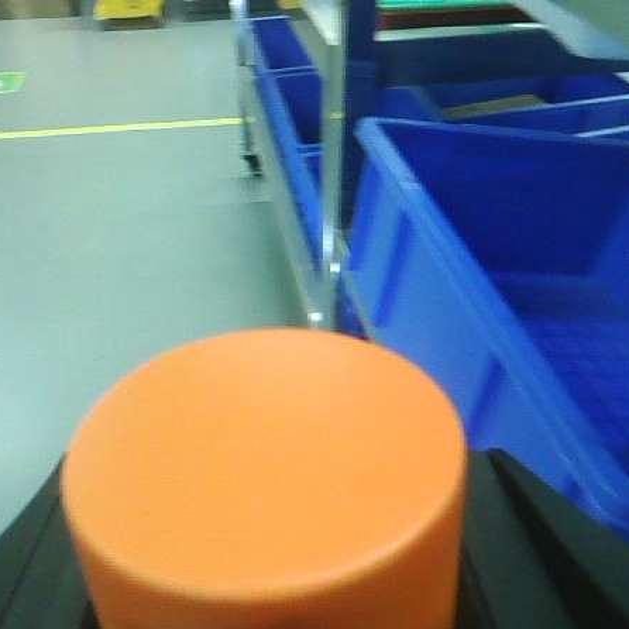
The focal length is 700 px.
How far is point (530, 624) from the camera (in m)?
0.098
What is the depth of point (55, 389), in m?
1.653
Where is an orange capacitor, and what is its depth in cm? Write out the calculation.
Location: (264, 480)
Edges: (64, 502), (464, 502)
Size in the image = 464 − 64 = 400 px
Actual size ≈ 4.3 cm
Depth = focal length × actual size / size in the image = 700 × 4.3 / 400 = 7.5 cm
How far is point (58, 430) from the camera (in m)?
1.558
